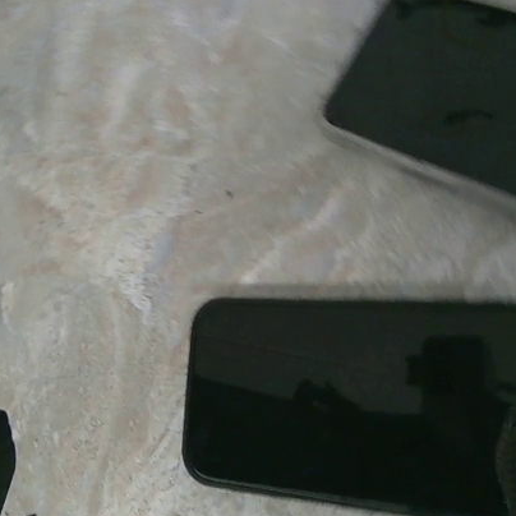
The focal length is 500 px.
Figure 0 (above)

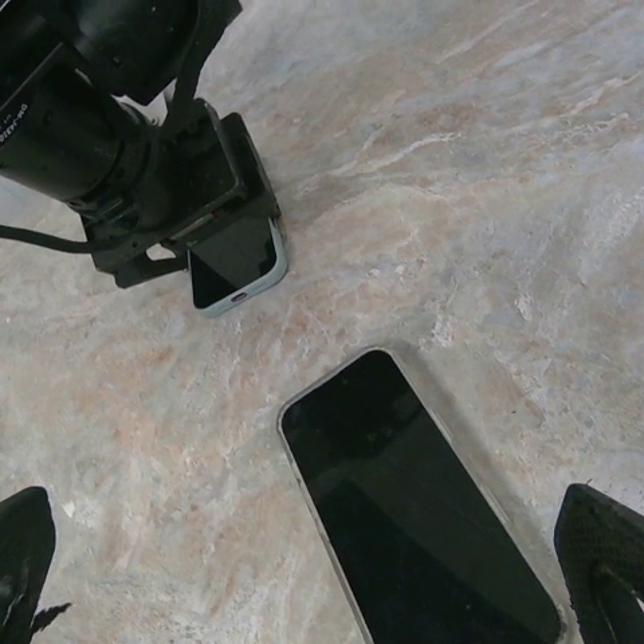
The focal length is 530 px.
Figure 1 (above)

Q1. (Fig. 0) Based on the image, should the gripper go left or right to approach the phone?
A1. right

